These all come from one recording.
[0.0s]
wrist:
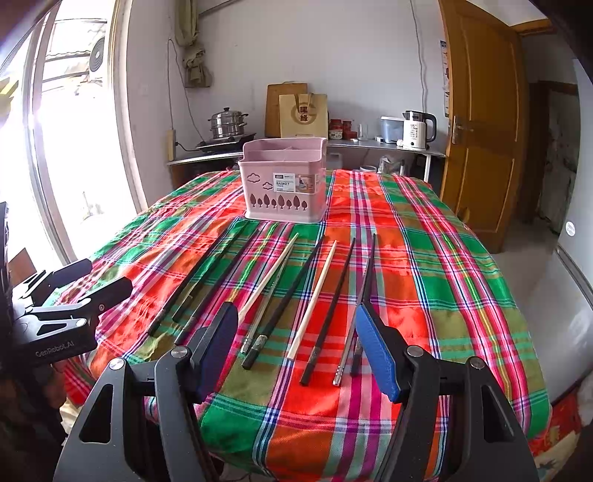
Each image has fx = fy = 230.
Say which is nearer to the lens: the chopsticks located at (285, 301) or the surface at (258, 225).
the chopsticks located at (285, 301)
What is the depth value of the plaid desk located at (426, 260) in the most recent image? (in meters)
0.285 m
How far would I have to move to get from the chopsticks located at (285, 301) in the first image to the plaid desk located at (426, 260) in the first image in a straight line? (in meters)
0.206 m
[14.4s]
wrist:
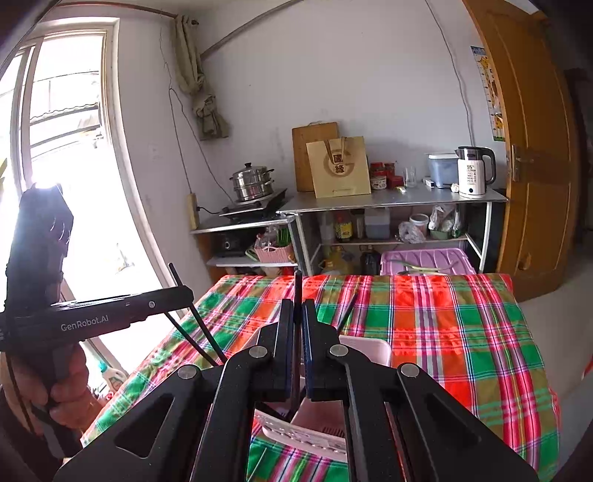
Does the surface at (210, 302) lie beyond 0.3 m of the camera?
yes
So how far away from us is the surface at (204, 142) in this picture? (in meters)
1.460 m
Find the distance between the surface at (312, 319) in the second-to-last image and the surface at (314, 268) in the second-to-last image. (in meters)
0.084 m
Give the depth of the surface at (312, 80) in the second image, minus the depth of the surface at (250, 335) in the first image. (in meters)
0.975 m
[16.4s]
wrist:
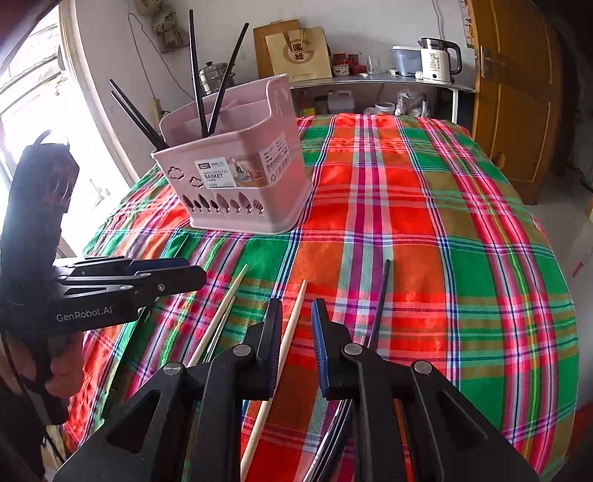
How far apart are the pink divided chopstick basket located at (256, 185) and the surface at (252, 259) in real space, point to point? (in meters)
0.067 m
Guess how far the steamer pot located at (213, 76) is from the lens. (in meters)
0.995 m
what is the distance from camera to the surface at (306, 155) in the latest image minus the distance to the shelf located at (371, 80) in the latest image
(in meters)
-0.456 m
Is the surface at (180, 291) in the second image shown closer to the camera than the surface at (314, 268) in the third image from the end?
yes
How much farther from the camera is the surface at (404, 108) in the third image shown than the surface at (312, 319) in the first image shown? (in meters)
0.830 m
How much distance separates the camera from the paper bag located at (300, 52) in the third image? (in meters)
0.867 m
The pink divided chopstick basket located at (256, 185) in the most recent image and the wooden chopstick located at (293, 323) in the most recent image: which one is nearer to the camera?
the wooden chopstick
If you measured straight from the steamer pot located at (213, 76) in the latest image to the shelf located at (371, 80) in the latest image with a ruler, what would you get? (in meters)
0.886 m
